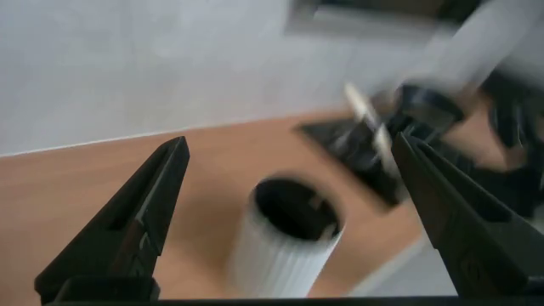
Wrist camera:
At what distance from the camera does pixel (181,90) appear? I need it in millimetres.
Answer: approx. 762 millimetres
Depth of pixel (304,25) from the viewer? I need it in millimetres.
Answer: approx. 870 millimetres
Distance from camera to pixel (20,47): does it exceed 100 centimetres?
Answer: nope
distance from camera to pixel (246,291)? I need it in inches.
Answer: approx. 17.7 inches
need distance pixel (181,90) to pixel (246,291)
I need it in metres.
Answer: approx. 0.549 metres
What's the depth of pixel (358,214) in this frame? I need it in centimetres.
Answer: approx. 73.4 centimetres
